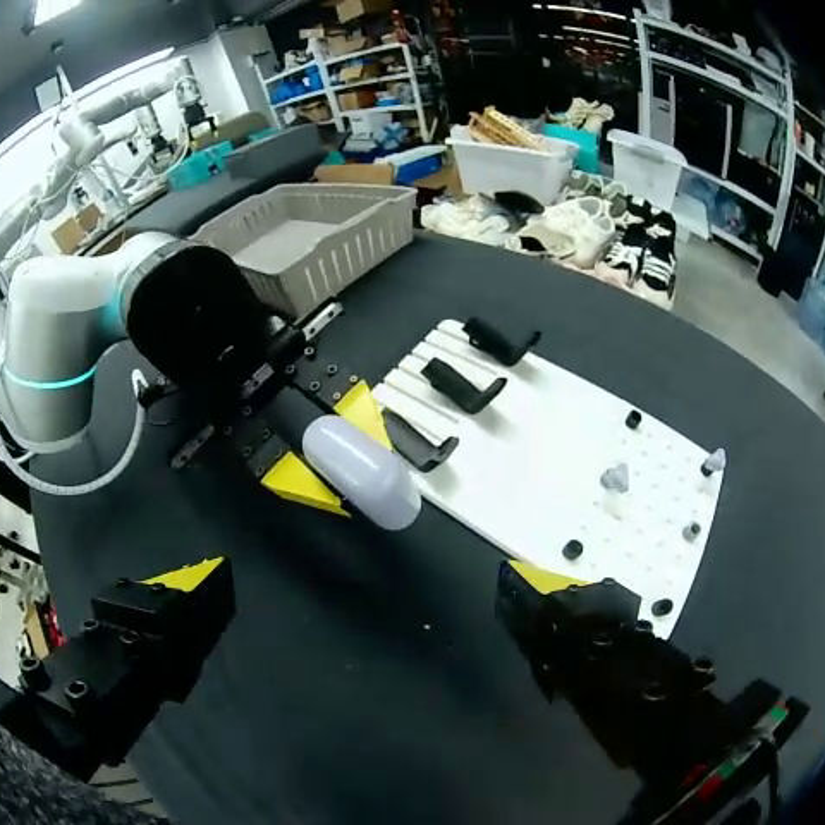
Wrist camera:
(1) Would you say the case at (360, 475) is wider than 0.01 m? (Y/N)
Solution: Y
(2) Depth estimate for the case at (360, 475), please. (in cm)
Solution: It's about 12.7 cm away.
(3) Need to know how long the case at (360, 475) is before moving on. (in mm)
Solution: Looks like 55 mm.
